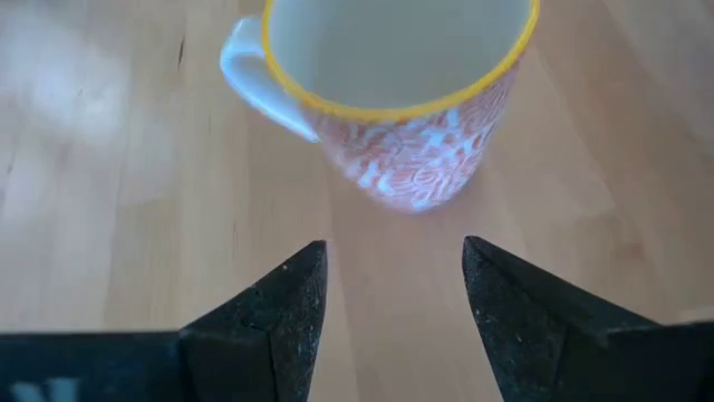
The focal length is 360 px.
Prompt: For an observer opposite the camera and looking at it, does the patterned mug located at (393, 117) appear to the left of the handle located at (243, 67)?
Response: yes

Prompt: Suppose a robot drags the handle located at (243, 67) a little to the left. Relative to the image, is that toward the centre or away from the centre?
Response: away from the centre

